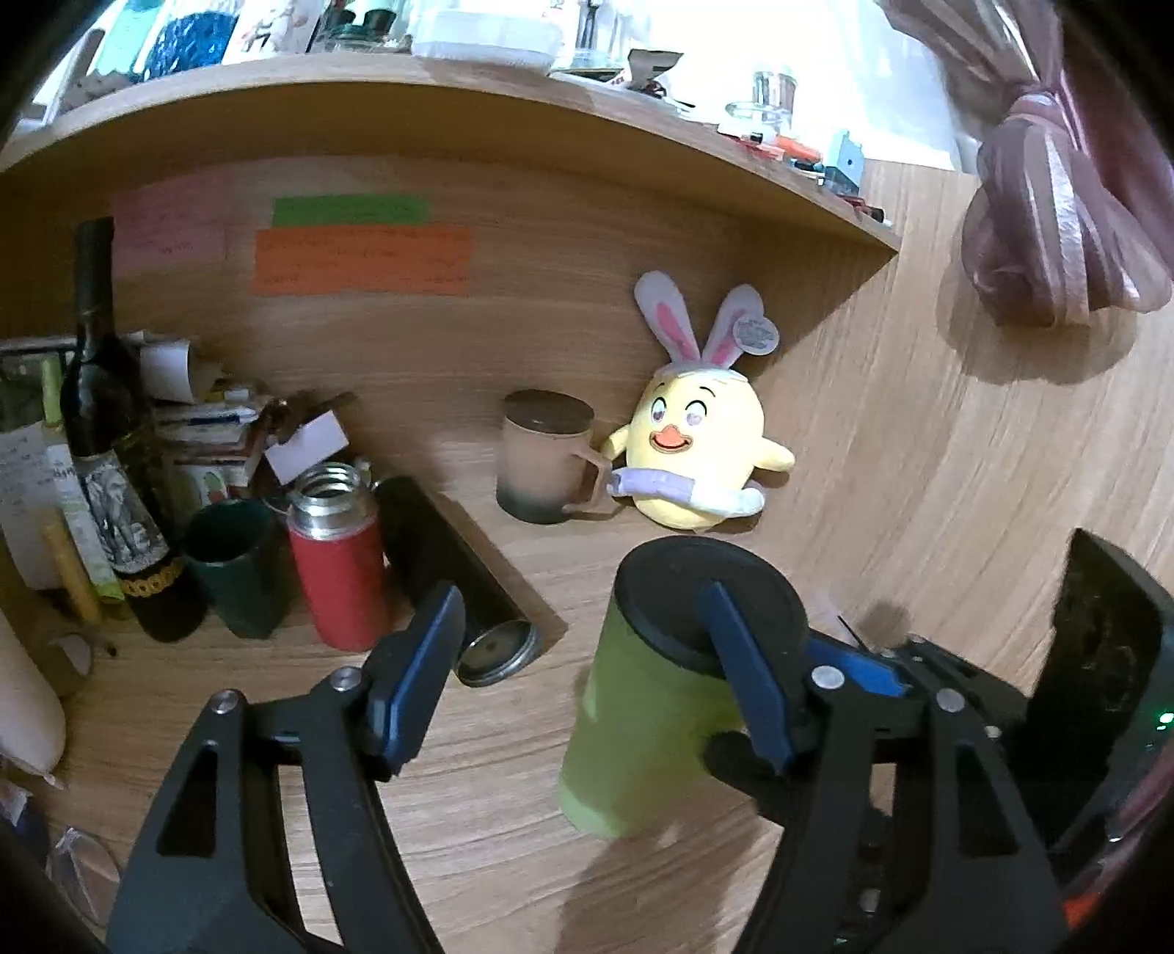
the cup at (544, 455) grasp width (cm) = 11
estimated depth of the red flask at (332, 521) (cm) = 23
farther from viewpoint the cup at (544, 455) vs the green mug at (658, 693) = cup
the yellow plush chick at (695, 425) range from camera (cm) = 44
